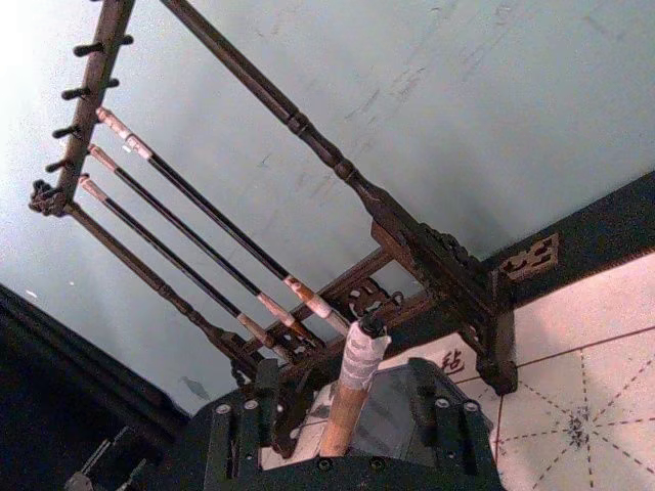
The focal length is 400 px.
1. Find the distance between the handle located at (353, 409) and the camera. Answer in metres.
Around 0.171m.
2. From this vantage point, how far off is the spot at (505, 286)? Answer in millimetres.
Estimated at 303mm.
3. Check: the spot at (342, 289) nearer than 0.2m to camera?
No.
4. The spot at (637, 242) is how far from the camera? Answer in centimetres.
Around 24.7cm.
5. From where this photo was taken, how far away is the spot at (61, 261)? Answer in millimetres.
About 734mm.
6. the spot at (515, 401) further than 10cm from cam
Yes.
